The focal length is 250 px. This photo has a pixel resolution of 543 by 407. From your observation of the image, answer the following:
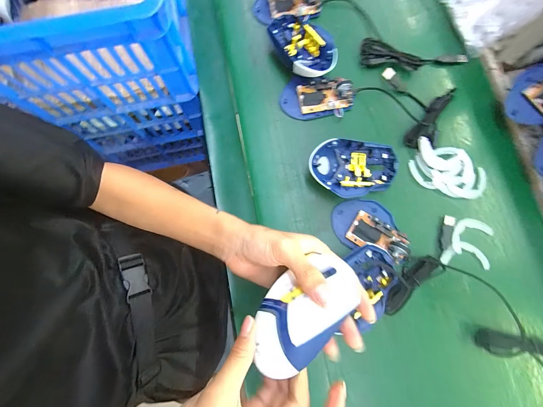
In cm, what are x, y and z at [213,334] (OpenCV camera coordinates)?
(-8.7, 19.6, 37.8)

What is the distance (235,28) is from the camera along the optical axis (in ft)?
1.36

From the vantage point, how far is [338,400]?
20.7 centimetres

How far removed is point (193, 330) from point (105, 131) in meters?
0.37

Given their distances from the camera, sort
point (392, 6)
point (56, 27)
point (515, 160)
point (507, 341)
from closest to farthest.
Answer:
point (56, 27), point (507, 341), point (515, 160), point (392, 6)

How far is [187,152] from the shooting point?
62.5cm

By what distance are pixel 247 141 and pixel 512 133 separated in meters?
0.40

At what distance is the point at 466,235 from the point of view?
349 mm

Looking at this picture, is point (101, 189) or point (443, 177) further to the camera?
point (443, 177)

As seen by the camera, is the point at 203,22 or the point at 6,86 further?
the point at 203,22

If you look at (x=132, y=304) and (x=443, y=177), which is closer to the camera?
(x=132, y=304)

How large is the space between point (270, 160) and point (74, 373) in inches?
12.80

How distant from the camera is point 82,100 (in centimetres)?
37.3

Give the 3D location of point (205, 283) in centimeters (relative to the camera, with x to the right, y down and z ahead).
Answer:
(-10.2, 12.4, 39.1)

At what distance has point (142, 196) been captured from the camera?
0.991 ft

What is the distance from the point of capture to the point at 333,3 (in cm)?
42.3

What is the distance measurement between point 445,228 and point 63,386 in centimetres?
47.3

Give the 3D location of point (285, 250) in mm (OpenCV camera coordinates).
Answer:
(12, 42, 223)

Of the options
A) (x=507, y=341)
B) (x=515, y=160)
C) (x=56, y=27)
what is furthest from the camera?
(x=515, y=160)

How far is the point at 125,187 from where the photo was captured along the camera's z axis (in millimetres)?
304

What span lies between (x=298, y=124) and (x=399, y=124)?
15.0 centimetres

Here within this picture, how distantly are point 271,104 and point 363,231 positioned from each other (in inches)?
9.14

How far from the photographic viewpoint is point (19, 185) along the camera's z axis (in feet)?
0.81
